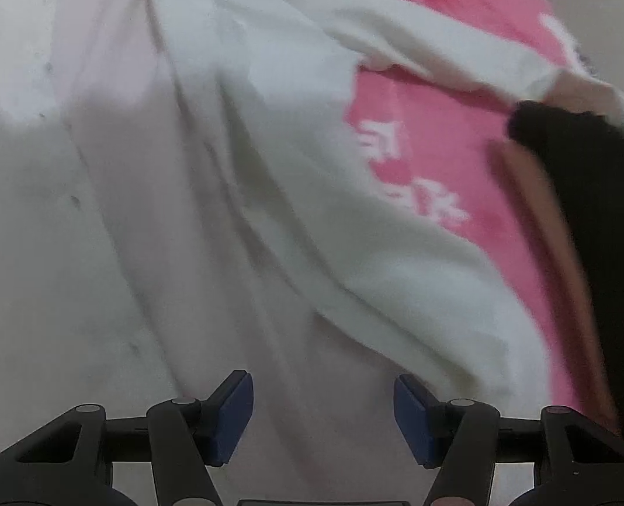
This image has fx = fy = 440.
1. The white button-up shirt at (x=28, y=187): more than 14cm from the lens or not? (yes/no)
Yes.
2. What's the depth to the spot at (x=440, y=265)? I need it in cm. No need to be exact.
21cm.
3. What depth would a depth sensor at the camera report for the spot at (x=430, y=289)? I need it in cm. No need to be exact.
21cm.
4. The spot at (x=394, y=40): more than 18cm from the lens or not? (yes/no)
Yes.
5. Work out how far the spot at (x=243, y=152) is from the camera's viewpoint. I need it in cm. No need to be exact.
22cm.
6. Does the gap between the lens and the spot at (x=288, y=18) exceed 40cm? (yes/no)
No.
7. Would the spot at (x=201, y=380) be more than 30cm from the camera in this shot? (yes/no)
No.
